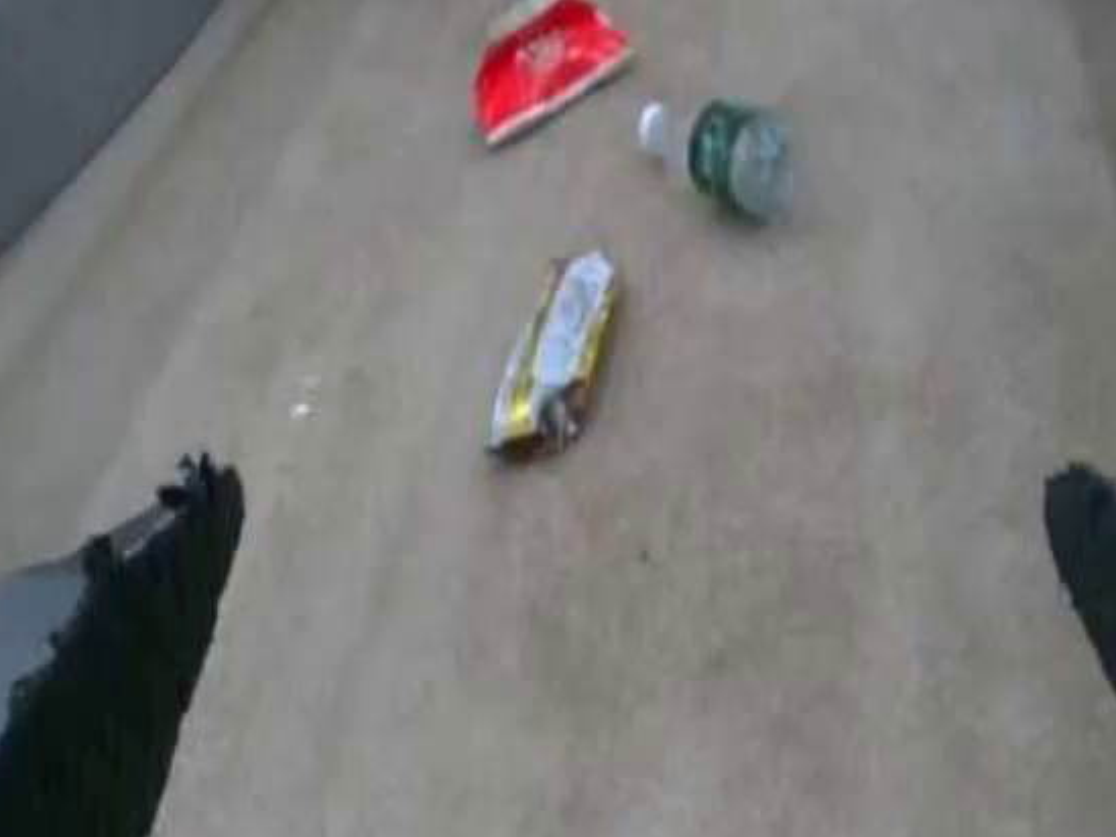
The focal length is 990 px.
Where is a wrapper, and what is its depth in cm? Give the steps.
Position in the image: (558, 352)
Edges: (525, 449), (591, 253)
Span in the image = sqrt((591 - 525)^2 + (449 - 253)^2) = 207 px
Real span ≈ 15.8 cm
Distance = focal length * real span / span in the image = 990 * 15.8 / 207 = 75.6 cm
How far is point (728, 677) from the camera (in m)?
0.549
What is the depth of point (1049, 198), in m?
0.711
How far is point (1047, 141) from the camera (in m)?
0.749
